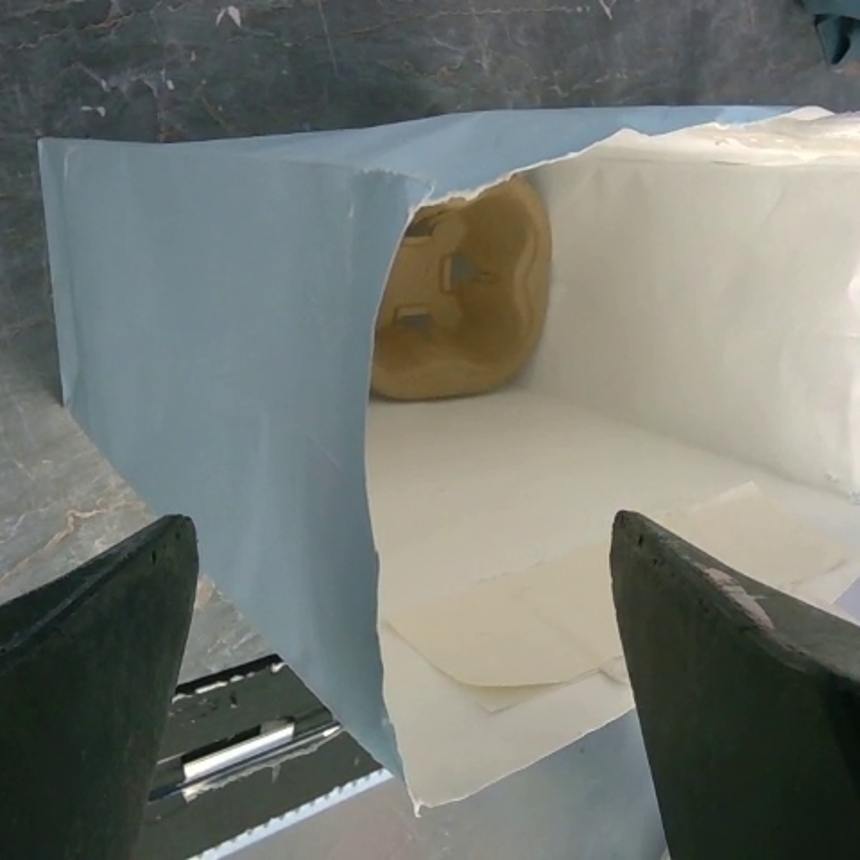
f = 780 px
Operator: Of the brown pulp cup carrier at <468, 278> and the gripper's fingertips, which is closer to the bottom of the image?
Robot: The gripper's fingertips.
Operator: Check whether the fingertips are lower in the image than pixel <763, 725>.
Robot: No.
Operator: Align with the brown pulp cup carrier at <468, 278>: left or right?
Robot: Right.
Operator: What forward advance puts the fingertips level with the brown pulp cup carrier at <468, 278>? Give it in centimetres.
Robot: 23.2 centimetres.
